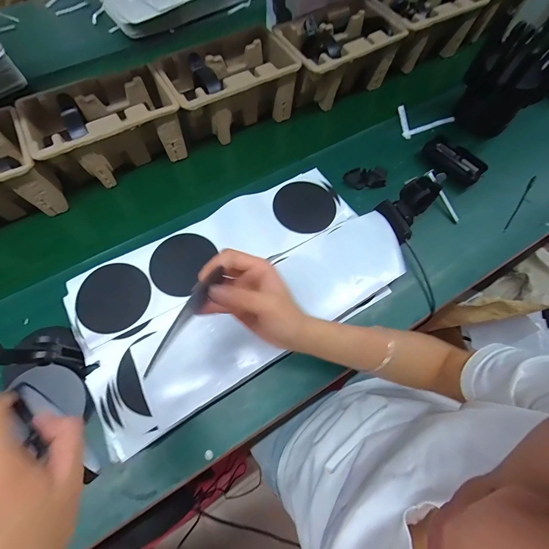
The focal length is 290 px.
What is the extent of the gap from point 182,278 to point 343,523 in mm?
317

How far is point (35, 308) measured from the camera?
0.427m

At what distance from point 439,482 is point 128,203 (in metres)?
0.663

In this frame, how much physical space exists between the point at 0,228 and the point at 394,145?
2.418 ft

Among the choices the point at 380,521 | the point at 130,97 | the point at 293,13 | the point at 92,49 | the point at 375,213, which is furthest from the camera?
the point at 92,49

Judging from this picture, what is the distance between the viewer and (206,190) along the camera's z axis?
623 mm

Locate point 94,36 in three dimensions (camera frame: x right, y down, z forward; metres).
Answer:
(-0.458, -0.604, 0.731)

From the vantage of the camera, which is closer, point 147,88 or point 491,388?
point 491,388

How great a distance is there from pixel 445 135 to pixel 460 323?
1.509 ft

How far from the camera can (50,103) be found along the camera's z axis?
471mm

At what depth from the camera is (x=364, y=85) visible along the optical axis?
0.630 metres

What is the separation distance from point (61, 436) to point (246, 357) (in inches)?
7.90

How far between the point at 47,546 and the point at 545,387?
35.6 cm

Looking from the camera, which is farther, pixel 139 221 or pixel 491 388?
pixel 139 221

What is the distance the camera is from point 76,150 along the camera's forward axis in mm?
439

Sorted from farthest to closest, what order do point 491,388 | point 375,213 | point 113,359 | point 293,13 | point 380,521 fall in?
1. point 293,13
2. point 375,213
3. point 113,359
4. point 491,388
5. point 380,521

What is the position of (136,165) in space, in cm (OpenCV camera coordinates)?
(-26.2, -20.8, 54.7)

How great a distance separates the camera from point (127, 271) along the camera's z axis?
39.5 centimetres

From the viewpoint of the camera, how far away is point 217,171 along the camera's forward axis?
60.7 centimetres

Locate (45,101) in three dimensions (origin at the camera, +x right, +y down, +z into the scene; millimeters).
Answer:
(-373, -282, 469)

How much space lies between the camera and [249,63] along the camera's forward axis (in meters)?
0.551

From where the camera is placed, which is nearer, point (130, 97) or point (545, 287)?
point (130, 97)

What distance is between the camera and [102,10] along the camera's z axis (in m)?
0.748
